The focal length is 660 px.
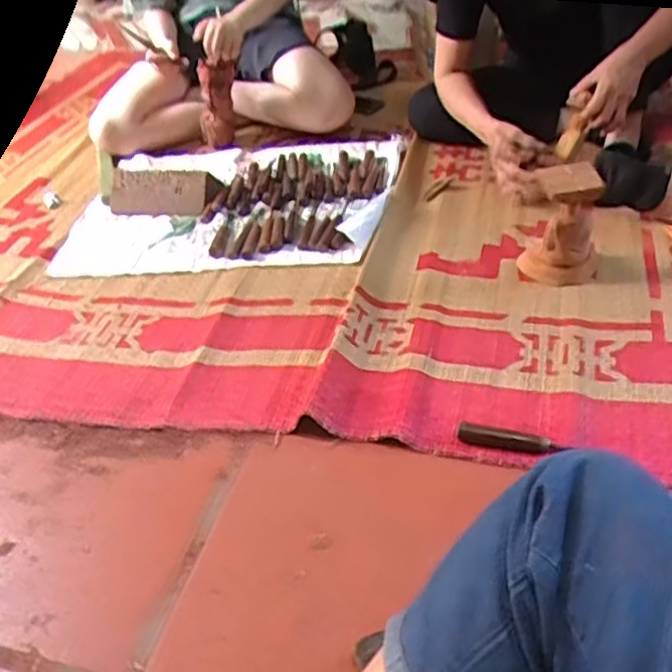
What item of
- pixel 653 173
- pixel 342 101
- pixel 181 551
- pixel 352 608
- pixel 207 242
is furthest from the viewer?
pixel 342 101

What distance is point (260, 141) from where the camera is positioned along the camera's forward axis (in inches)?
59.74

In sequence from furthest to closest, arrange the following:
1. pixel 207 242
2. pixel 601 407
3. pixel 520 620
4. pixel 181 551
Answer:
1. pixel 207 242
2. pixel 601 407
3. pixel 181 551
4. pixel 520 620

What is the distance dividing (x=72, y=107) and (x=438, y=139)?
1.000m

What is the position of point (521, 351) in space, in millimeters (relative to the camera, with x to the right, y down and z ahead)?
(267, 22, 946)

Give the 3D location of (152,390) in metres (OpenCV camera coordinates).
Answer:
(-0.260, 0.078, 0.930)

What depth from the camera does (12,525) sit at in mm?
780

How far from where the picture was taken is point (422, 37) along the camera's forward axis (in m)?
1.653

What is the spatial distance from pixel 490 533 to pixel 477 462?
0.996 feet

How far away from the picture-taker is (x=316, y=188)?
4.309 feet

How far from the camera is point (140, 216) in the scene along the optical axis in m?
1.293

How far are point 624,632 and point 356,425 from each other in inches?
18.33

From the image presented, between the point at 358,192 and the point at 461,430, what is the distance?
0.616 metres

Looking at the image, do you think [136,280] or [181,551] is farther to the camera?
[136,280]

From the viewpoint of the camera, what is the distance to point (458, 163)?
132.8cm

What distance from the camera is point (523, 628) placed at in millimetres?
454

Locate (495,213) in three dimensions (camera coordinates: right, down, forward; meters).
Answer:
(0.298, -0.229, 1.229)

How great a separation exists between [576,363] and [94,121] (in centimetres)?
119.0

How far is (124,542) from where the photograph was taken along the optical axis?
752 millimetres

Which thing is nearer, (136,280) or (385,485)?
(385,485)

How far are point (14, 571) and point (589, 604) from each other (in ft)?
2.014

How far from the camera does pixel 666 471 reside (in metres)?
0.753
